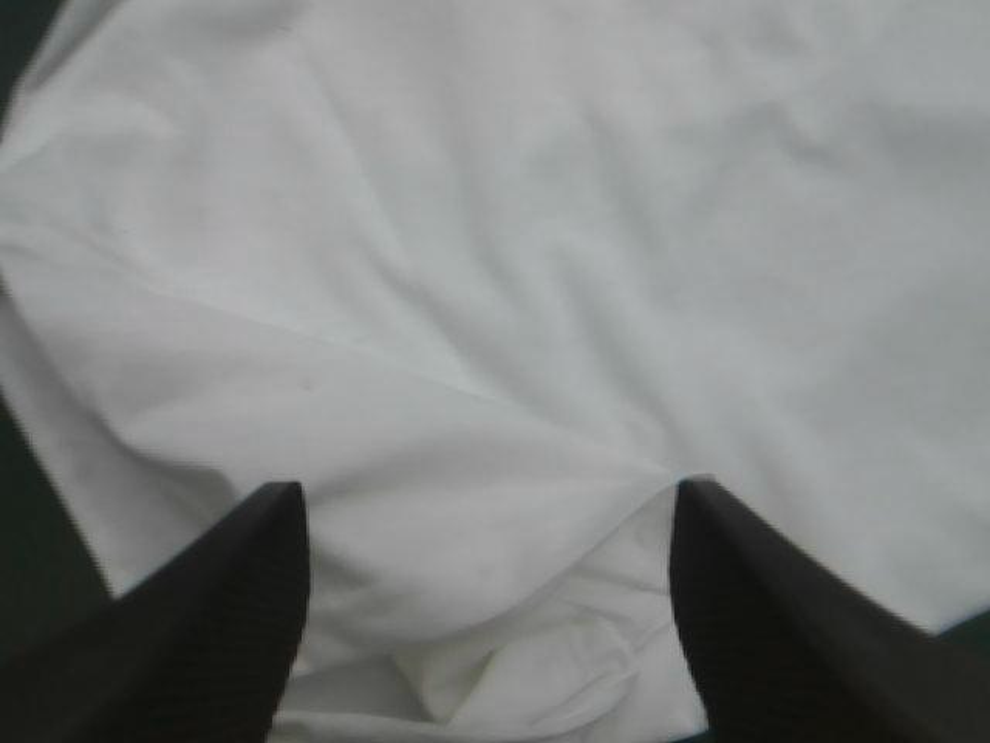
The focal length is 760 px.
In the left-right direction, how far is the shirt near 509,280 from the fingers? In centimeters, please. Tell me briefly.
Should be 0.6 cm right.
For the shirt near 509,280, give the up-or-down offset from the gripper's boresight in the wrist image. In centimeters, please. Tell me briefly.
0.3 cm up relative to the gripper axis.
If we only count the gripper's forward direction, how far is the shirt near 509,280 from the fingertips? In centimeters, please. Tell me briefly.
Roughly 12.8 cm ahead of the tips.
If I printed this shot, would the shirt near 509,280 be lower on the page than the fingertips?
No.
